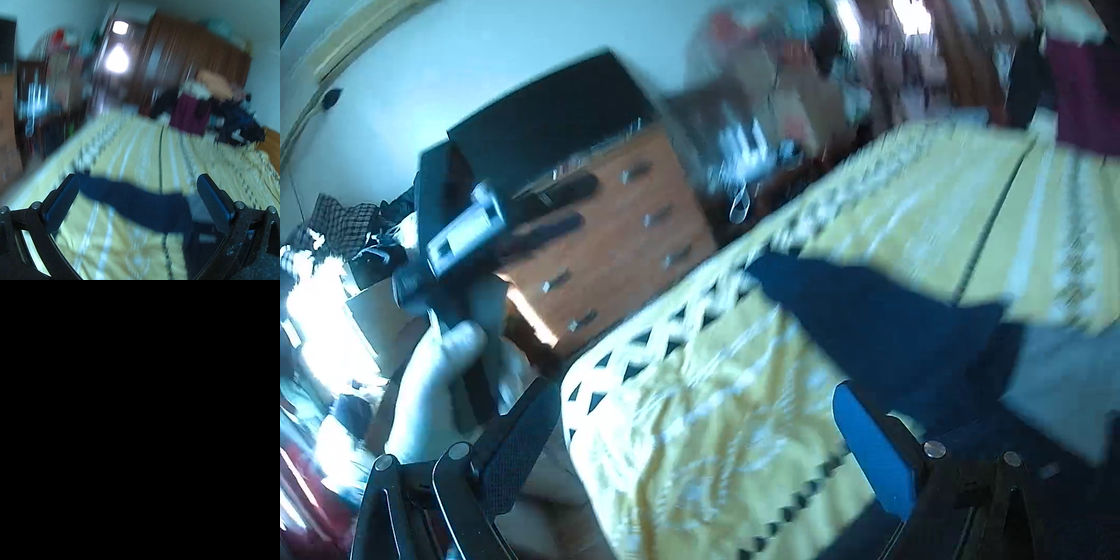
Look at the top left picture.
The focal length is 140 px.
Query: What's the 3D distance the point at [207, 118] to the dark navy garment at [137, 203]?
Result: Roughly 1.39 metres in a straight line.
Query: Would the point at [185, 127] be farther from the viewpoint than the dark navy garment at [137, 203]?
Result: Yes
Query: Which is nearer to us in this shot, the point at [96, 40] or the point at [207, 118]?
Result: The point at [207, 118] is nearer the lens.
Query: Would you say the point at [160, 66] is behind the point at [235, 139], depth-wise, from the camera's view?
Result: Yes
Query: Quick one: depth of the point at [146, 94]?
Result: 2.27 metres, roughly.
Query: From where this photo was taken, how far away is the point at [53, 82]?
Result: 1.18 metres from the camera.
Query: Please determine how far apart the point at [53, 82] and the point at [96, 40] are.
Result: Estimated: 1.43 metres.
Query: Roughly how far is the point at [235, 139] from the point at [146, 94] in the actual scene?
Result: Looks like 1.60 metres.
